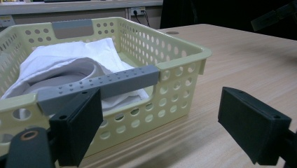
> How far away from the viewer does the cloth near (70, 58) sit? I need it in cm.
roughly 13.3 centimetres
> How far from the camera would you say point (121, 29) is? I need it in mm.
roughly 352 millimetres
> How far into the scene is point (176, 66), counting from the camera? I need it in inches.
roughly 4.7 inches
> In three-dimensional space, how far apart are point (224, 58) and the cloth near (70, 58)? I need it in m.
roughly 0.325 metres
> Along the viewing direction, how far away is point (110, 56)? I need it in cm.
roughly 28.9 centimetres
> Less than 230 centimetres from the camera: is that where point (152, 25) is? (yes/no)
yes
